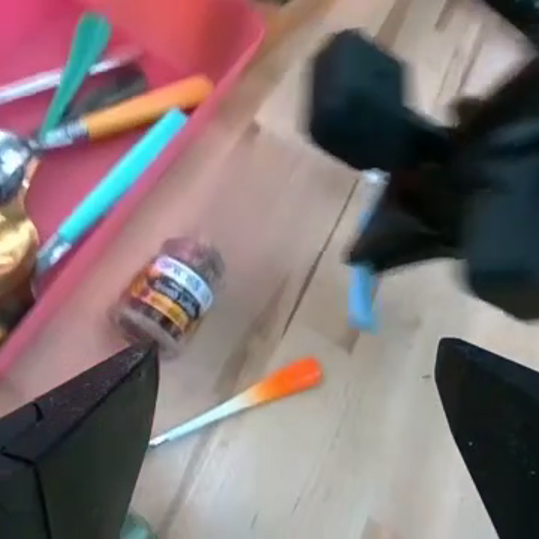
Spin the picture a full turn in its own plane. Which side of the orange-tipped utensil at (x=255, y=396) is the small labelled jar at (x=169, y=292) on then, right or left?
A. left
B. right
A
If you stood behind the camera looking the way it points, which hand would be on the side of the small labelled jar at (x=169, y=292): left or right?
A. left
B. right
A
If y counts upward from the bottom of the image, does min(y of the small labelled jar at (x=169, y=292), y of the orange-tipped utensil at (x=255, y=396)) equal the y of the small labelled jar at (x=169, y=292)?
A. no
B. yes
A
